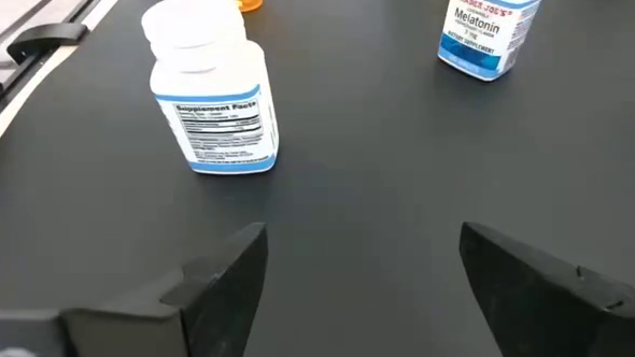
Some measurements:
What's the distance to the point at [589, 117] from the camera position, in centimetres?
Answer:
21.3
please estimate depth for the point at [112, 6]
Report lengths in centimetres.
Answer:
34.0
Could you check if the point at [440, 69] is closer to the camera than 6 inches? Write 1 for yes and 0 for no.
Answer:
0
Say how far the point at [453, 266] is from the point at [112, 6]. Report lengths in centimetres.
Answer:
37.9
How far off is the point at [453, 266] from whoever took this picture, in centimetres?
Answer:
15.8
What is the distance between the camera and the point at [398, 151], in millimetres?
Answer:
204
